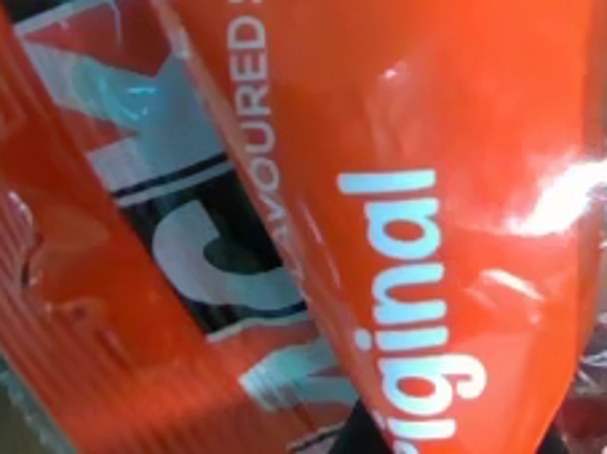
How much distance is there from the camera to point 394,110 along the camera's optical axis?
2.79 inches

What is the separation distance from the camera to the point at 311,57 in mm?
73

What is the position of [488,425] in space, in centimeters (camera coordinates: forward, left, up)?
(7.2, -1.5, -1.6)

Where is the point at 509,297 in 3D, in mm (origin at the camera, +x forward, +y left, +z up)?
(71, -17, -6)

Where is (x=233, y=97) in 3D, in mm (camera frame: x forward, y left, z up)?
(76, 6, 11)

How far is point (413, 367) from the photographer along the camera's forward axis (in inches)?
2.81

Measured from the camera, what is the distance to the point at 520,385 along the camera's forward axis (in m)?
0.07

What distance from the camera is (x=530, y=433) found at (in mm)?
73

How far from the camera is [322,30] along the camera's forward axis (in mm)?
72

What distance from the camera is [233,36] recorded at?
0.246 ft

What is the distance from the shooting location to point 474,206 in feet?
0.23

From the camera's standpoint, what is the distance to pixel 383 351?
7.2 cm
